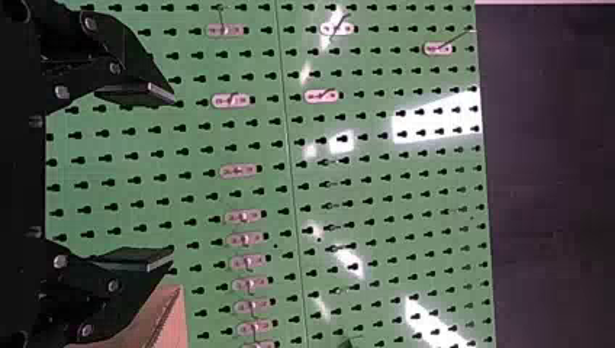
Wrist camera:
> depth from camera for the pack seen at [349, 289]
I can't see the pack here.
